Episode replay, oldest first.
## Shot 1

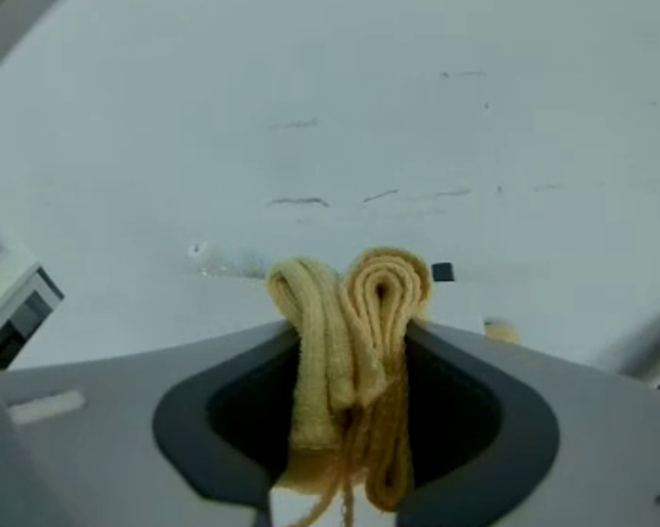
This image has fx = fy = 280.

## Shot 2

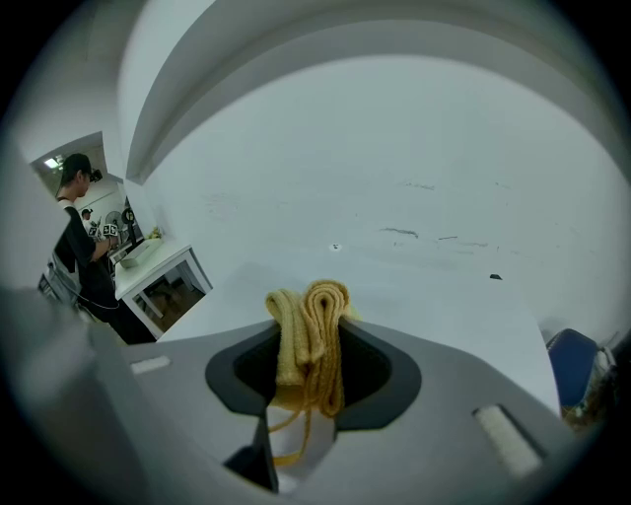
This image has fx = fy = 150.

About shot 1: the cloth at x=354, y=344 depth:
9.8 centimetres
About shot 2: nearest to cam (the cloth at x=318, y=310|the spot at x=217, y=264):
The cloth at x=318, y=310
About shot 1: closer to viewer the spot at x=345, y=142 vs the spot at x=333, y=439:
The spot at x=333, y=439
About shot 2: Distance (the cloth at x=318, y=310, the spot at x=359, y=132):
30.2 centimetres
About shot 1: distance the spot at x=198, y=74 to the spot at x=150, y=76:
7.5 centimetres
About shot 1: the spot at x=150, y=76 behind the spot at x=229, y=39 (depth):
4.8 centimetres
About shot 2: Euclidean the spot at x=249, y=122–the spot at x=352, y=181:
31.0 centimetres
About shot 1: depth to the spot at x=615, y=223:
25.7 centimetres
